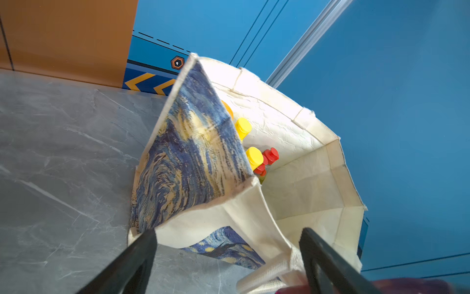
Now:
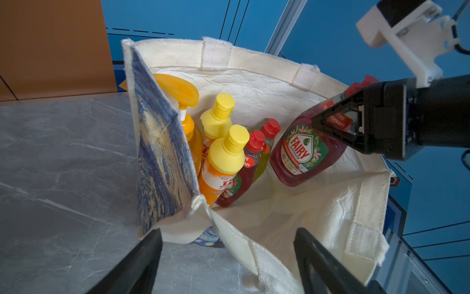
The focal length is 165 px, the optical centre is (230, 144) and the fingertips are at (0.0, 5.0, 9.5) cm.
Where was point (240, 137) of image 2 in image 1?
[256, 158]
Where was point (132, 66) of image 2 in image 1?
[188, 73]
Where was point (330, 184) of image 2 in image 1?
[314, 211]
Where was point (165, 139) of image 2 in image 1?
[210, 136]
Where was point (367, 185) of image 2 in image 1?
[346, 215]
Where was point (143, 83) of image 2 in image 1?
[195, 88]
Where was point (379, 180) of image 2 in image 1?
[356, 212]
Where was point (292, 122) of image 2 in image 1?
[287, 152]
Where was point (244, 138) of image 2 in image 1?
[259, 159]
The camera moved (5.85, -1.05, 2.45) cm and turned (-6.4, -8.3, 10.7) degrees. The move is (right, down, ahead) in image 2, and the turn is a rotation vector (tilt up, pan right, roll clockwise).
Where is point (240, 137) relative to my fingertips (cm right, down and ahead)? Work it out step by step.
In image 1: (256, 158)
Lens distortion: small
Without the rotation = (256, 158) rotated by (6.4, 8.3, -10.7) degrees = (282, 132)
Shift in x = 282 - 240 = 42 px
Pixels from centre = 282 - 230 = 52 px
Depth = (focal length * move right - pixels from centre * move ahead) / shift = (165 * 5.85 - 52 * 2.45) / 42 = (965.25 - 127.4) / 42 = 837.85 / 42 = 19.9 cm
Right of the camera = (x - centre x) * depth / focal length = (240 - 230) * 19.9 / 165 = 1.2 cm
Down from the camera = (y - centre y) * depth / focal length = (137 - 144) * 19.9 / 165 = -0.8 cm
From the fingertips = (right, down, depth) - fingertips = (1.2, -0.8, 19.9) - (0.0, 5.0, 9.5) = (1.2, -5.8, 10.4) cm
Between the fingers? no
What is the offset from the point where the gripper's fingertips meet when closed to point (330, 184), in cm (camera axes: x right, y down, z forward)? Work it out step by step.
In image 1: (314, 211)
Lens distortion: small
Without the rotation = (314, 211) rotated by (6.4, 8.3, -10.7) degrees = (353, 176)
Shift in x = 353 - 330 = 23 px
Pixels from centre = 353 - 230 = 123 px
Depth = (focal length * move right - pixels from centre * move ahead) / shift = (165 * 5.85 - 123 * 2.45) / 23 = (965.25 - 301.35) / 23 = 663.9 / 23 = 28.9 cm
Right of the camera ~ 17.7 cm
Down from the camera ~ 6.6 cm
From the fingertips = (right, down, depth) - fingertips = (17.7, 6.6, 28.9) - (0.0, 5.0, 9.5) = (17.7, 1.6, 19.4) cm
Between the fingers? no
